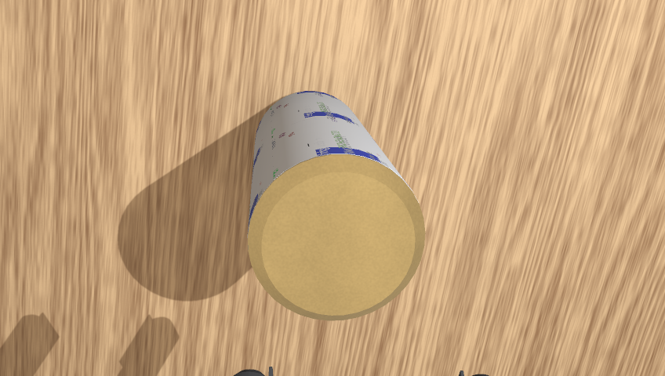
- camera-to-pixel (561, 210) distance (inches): 13.0
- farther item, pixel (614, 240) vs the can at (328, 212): pixel (614, 240)
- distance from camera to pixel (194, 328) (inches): 13.0
